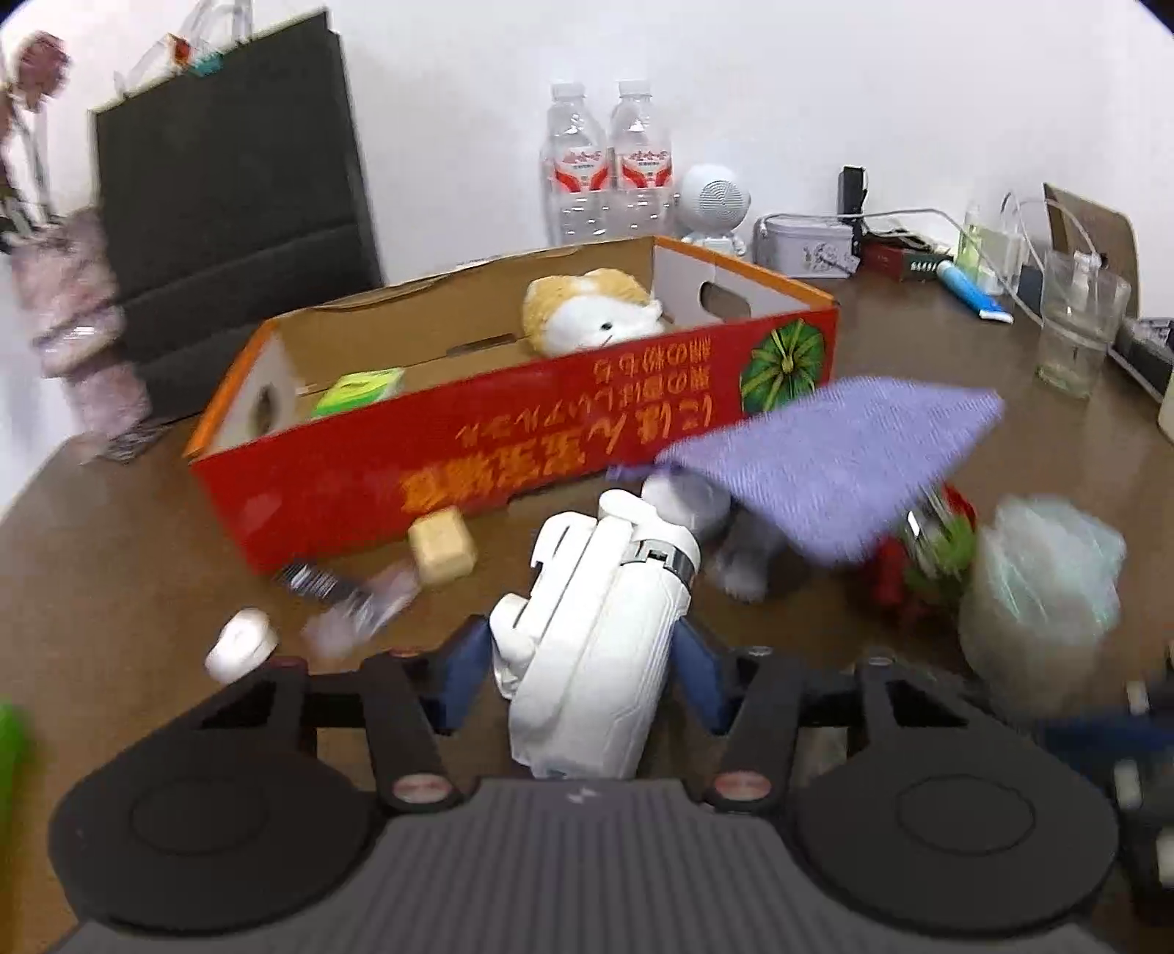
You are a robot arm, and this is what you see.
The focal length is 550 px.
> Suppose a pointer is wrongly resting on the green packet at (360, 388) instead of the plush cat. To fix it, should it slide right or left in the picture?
right
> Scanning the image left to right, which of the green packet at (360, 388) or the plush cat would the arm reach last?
the plush cat
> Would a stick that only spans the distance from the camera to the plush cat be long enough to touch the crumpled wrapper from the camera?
yes
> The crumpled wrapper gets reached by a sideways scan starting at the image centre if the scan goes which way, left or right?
left
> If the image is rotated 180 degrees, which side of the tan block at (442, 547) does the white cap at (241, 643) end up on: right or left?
right
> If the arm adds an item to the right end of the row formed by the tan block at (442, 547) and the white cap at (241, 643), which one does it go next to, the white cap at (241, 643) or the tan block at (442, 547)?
the tan block
